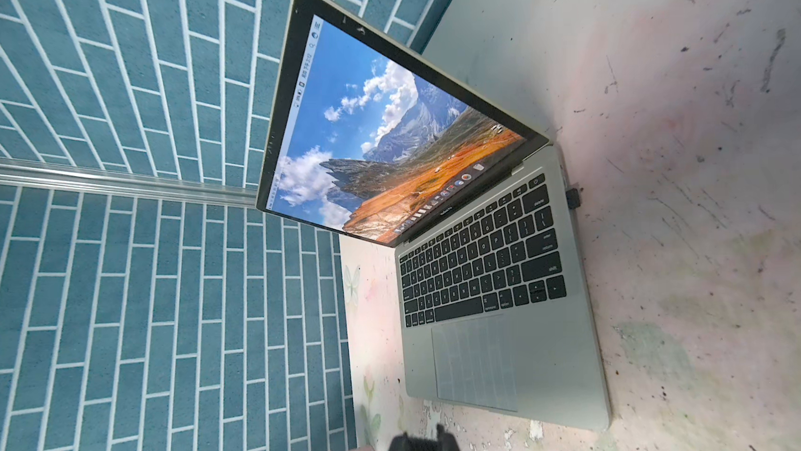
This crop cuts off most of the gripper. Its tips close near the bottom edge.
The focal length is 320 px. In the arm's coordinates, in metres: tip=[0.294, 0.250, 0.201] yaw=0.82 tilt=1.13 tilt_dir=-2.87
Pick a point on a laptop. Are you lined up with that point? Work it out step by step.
Laptop: pixel (404, 164)
Where the gripper would land if lowered straight down: (705, 366)
Error right in the image ≈ -0.189 m
Error up in the image ≈ 0.148 m
Image right, in the arm's axes = (cos(yaw), sin(yaw)) = (cos(0.82), sin(0.82)) = (0.682, 0.731)
Image up, in the arm's axes = (-sin(yaw), cos(yaw)) = (-0.731, 0.682)
Move = error right × image right + error up × image up = -0.189 × (0.682, 0.731) + 0.148 × (-0.731, 0.682) = (-0.237, -0.037) m
Goal = tip + move = (0.294, 0.250) + (-0.237, -0.037) = (0.057, 0.213) m
Length of the move = √((-0.237)² + (-0.037)²) = 0.240 m
Lined up (within 0.02 m)? 0.240 ≥ 0.02, so no
